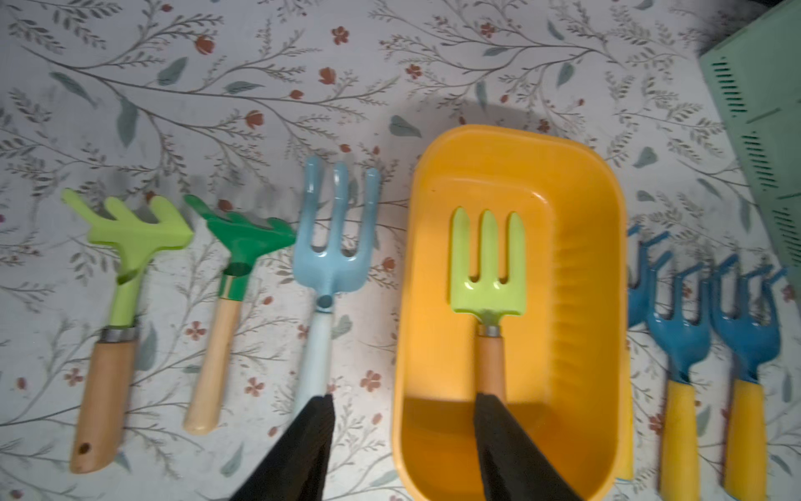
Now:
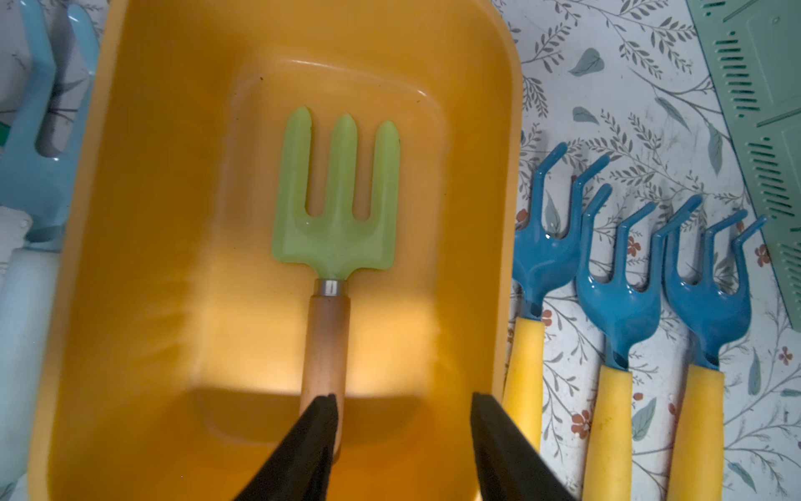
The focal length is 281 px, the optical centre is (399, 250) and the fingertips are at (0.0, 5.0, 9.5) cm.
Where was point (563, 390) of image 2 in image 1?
[641, 398]
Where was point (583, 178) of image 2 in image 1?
[648, 243]
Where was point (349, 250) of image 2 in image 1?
[499, 304]
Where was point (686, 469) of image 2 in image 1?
[738, 459]
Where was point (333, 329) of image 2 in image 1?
[499, 358]
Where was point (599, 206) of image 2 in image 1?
[662, 264]
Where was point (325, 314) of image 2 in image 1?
[494, 349]
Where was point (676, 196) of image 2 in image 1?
[717, 251]
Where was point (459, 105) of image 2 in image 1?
[568, 206]
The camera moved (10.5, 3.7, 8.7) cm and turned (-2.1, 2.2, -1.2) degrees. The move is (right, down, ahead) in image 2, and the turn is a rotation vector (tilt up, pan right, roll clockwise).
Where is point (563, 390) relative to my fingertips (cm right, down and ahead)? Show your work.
Match in image 1: (641, 398)
Lens distortion: small
Corrected for the turn = (641, 398) rotated by (2.1, -2.2, 1.2) degrees = (616, 385)
Shift in x = 616 − 563 = 53 px
Pixels from centre = 616 − 399 = 217 px
Depth = (focal length × move right − pixels from centre × move ahead) / shift = (281 × 10.5 − 217 × 8.7) / 53 = (2950.5 − 1887.9) / 53 = 1062.6 / 53 = 20.0 cm
Right of the camera ≈ 11.6 cm
Down from the camera ≈ 9.3 cm
Offset = (right, down, depth) − fingertips = (11.6, 9.3, 20.0) − (0.0, 5.0, 9.5) = (11.6, 4.3, 10.5) cm
Is that point where the fingertips would close? no
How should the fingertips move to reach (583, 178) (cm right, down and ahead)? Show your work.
Match in image 1: (648, 243)
Lens distortion: small
Corrected for the turn = (648, 243) rotated by (2.1, -2.2, 1.2) degrees = (630, 238)
Shift in y = 238 − 178 = 60 px
Pixels from centre = 238 − 250 = -12 px
Depth = (focal length × move down − pixels from centre × move ahead) / shift = (281 × 3.7 − (-12) × 8.7) / 60 = (1039.7 − (-104.4)) / 60 = 1144.1 / 60 = 19.1 cm
Right of the camera ≈ 12.5 cm
Down from the camera ≈ -4.6 cm
Offset = (right, down, depth) − fingertips = (12.5, -4.6, 19.1) − (0.0, 5.0, 9.5) = (12.5, -9.6, 9.6) cm
Is that point where the fingertips would close? no
